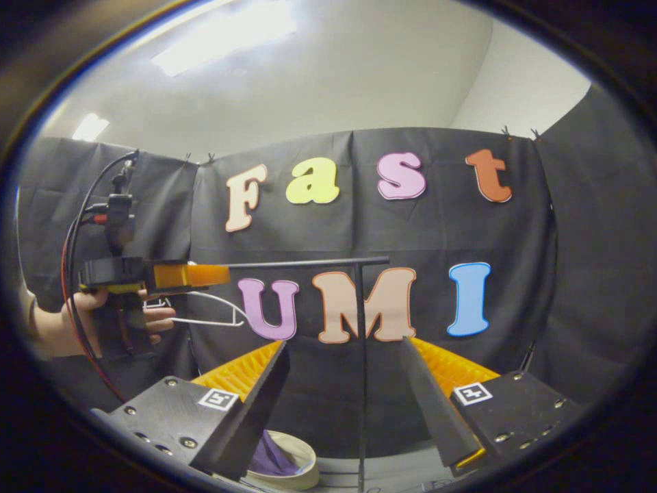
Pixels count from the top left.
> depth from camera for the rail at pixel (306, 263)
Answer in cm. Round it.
48 cm
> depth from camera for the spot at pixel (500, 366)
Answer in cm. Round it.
56 cm
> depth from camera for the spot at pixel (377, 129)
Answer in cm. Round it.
88 cm
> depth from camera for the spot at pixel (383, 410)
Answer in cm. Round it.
65 cm
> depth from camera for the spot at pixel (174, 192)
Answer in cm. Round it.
94 cm
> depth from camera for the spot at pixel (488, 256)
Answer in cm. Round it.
66 cm
